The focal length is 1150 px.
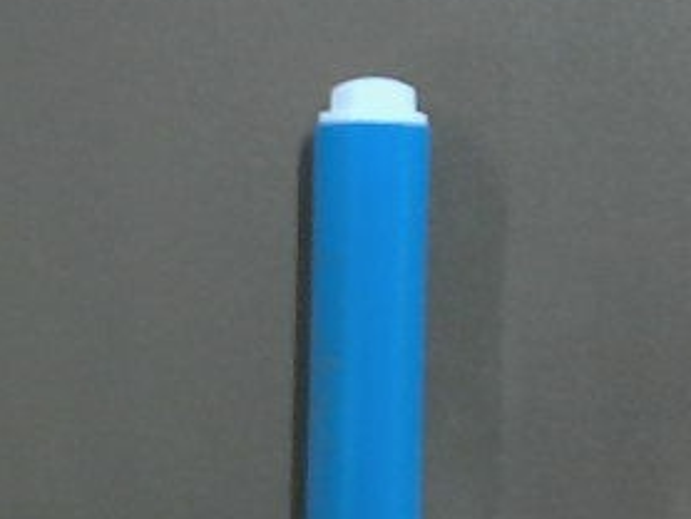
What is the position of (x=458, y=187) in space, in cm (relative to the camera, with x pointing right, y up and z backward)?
(1.6, 1.0, -16.5)

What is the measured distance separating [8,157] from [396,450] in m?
0.068

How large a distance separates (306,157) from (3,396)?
55 mm

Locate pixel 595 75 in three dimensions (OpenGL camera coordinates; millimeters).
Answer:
(36, 27, -165)

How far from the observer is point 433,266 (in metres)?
0.166

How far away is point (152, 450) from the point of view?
16.6 centimetres

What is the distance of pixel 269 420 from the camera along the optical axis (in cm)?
16.6

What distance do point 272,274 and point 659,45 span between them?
6.5cm

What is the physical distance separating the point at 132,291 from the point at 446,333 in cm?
4.5

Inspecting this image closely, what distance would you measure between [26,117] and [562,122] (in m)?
0.077

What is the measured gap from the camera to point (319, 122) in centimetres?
15.6

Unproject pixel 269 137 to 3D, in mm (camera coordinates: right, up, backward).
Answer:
(-11, 17, -164)

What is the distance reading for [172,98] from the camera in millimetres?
163

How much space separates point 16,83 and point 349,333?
6.0 cm

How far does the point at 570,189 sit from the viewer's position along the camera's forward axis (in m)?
0.166

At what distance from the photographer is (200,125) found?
0.163 meters

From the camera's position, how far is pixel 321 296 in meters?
0.156

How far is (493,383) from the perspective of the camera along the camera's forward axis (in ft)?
0.549
